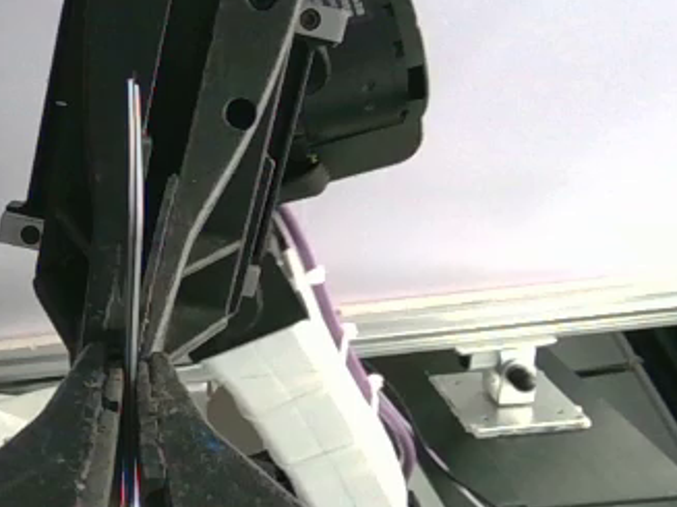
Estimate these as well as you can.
which nearer the spot at (x=305, y=439) vs the spot at (x=560, y=313): The spot at (x=305, y=439).
the spot at (x=50, y=205) depth value: 245mm.
the spot at (x=609, y=189) depth: 843mm.
